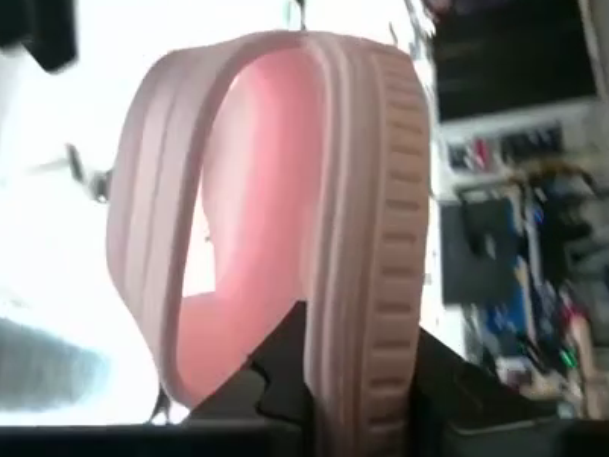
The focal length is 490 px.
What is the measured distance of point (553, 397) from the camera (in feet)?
8.987

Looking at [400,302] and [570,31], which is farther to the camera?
[570,31]

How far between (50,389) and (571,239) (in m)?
2.820

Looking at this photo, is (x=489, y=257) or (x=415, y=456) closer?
(x=415, y=456)

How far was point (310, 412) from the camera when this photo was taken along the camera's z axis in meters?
0.066

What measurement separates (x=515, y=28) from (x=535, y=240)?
327.7 cm

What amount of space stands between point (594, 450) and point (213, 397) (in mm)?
44

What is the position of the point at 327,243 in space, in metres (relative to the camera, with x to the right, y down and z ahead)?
(0.003, 0.002, 0.071)

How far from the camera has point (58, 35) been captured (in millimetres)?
154

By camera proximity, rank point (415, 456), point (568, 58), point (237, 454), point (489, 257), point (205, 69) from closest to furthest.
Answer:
point (237, 454), point (415, 456), point (205, 69), point (489, 257), point (568, 58)

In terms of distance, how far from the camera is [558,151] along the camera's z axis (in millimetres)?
5246

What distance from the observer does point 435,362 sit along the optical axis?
7.5cm

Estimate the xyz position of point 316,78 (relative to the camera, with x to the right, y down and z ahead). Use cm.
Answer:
(0.2, -2.6, 8.5)

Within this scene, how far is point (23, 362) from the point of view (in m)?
1.695

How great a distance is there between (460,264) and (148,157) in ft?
10.079

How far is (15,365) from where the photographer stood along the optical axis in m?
1.661

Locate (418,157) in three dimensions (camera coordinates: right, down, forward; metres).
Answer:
(0.018, -0.011, 0.078)

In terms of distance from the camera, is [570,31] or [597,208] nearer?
[597,208]

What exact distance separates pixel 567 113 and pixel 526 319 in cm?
306.9

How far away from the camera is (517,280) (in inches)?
114.16

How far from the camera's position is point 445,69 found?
17.577 ft

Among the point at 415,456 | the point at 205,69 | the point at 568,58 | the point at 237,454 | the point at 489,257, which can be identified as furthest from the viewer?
the point at 568,58

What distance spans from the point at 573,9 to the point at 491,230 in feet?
11.192
